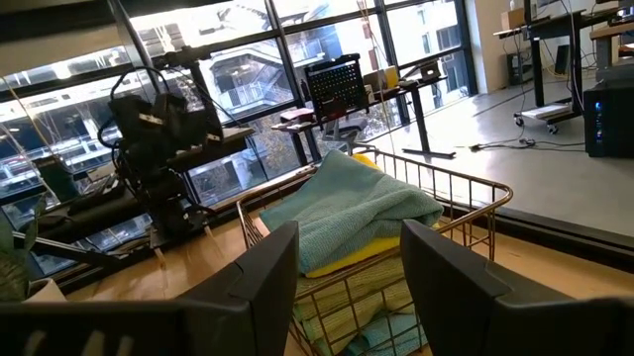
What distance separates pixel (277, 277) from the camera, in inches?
2.9 inches.
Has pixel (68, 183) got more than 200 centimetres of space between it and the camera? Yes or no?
No.
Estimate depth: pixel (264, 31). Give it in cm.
357.0 centimetres.
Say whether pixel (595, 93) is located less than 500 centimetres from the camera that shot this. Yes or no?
Yes.
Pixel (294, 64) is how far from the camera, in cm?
372.8 centimetres.
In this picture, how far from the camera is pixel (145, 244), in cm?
68.4 centimetres.
